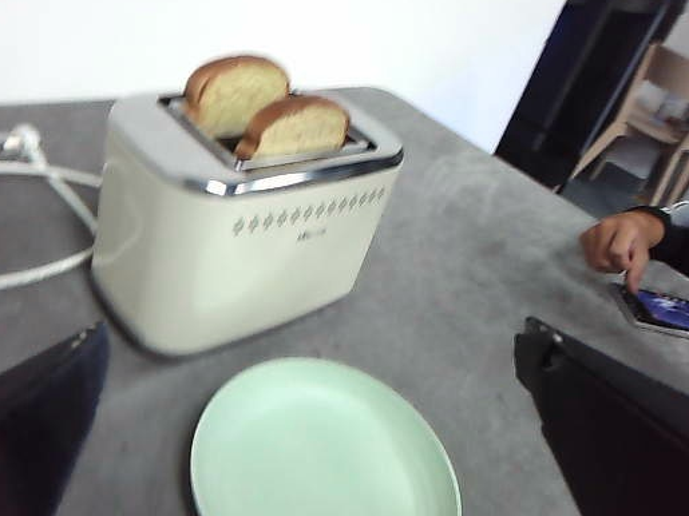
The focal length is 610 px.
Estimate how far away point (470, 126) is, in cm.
173.0
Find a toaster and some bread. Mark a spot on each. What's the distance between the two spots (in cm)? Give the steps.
Toaster: pixel (218, 249), depth ≈ 44.5 cm
Bread: pixel (299, 123), depth ≈ 46.3 cm
Gap across the image ≈ 11.2 cm
Depth gap = 46.3 − 44.5 = 1.8 cm
Distance = √(gap across the image² + depth gap²) = √(11.2² + 1.8²) = 11.3 cm
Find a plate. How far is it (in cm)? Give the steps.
Pixel: (311, 449)
Edges: (191, 447), (442, 447)
Span in pixels = 442 − 191 = 251 px
Actual span ≈ 19.5 cm
Depth = focal length × actual span ÷ span in pixels = 610 × 19.5 ÷ 251 = 47.4 cm
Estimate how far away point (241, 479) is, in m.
0.433
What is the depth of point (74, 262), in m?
0.576
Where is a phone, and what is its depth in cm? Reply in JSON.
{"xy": [652, 310], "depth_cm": 79.7}
